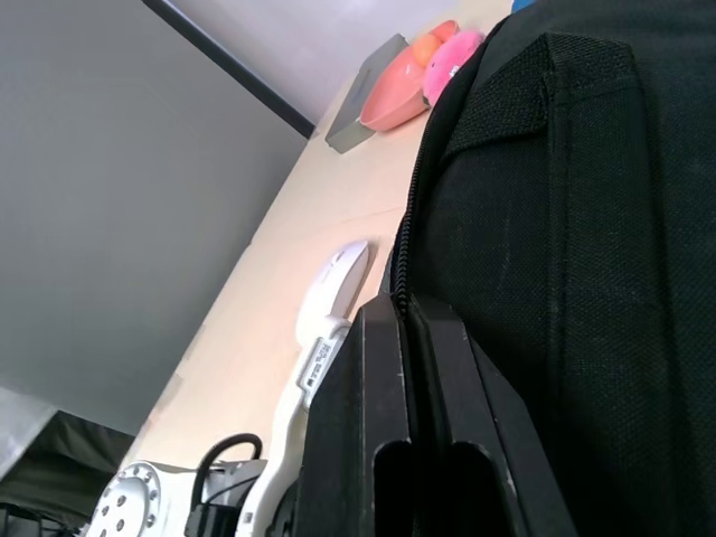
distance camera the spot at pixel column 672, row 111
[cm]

9.8 centimeters

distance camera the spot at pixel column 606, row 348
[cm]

7.9 centimeters

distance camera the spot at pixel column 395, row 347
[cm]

7.4 centimeters

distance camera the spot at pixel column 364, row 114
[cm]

55.1 centimeters

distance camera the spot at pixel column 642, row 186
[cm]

9.1 centimeters

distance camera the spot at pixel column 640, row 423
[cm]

7.2 centimeters

